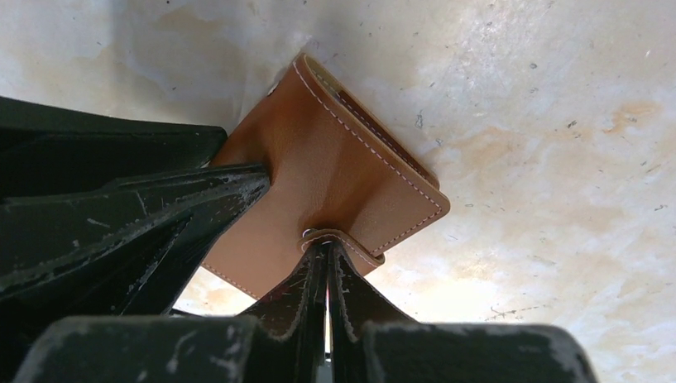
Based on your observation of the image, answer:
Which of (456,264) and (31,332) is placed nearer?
(31,332)

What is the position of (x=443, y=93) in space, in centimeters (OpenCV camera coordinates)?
(3.6, -3.4, 12.3)

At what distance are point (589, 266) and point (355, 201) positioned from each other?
4.88 inches

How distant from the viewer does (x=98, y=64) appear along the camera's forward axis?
125 mm

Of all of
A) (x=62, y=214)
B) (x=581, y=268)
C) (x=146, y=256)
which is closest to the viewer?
(x=62, y=214)

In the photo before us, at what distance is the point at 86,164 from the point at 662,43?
17.1cm

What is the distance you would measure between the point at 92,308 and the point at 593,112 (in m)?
0.164

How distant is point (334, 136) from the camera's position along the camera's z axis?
4.75 inches

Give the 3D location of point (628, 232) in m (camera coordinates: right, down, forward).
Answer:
(0.127, 0.018, 0.156)

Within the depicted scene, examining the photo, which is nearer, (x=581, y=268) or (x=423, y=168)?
(x=423, y=168)

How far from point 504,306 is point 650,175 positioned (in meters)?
0.095

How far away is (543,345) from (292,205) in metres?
0.117

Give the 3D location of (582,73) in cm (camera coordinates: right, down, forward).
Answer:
(7.9, -3.8, 11.5)

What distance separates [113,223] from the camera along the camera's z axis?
0.249 ft

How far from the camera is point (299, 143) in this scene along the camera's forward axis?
0.409 feet

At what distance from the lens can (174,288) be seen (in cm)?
11.7

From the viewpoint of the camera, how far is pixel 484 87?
0.121 metres

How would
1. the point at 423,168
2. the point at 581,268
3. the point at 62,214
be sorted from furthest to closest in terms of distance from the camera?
the point at 581,268 > the point at 423,168 > the point at 62,214

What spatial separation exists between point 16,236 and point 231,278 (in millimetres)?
119

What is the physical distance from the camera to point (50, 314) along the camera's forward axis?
0.076m

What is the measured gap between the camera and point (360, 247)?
0.148 m

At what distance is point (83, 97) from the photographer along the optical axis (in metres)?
0.134
